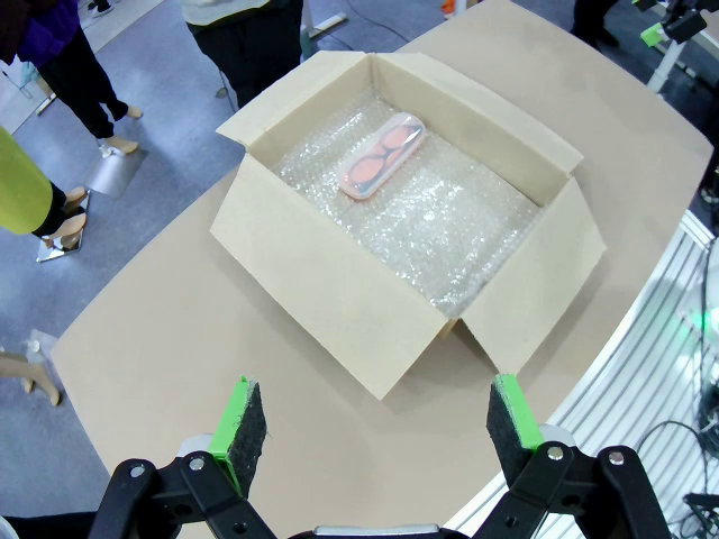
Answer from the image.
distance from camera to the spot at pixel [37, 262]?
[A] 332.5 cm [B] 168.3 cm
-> B
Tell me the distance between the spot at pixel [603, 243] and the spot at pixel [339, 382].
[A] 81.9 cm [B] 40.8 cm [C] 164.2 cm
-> B
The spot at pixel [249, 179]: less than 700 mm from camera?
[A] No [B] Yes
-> B
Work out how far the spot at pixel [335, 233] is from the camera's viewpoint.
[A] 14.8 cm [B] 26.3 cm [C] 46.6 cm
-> C
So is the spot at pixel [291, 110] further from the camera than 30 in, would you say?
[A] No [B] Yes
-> A
